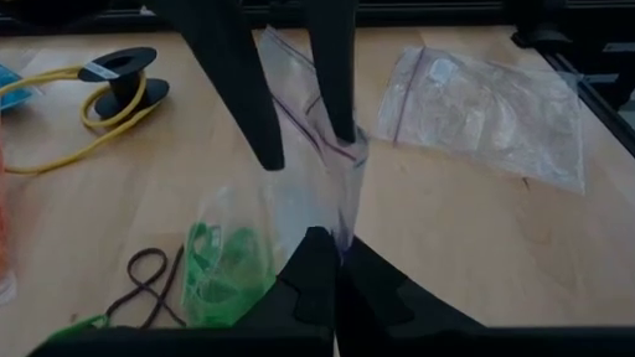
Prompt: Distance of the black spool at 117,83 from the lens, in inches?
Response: 13 inches.

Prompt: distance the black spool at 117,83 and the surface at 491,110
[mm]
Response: 322 millimetres.

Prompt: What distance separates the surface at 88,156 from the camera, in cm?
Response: 31 centimetres.

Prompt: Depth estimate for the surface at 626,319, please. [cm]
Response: 23 centimetres.

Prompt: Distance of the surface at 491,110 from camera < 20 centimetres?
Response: Nope.

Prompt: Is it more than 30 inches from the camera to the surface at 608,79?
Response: Nope.

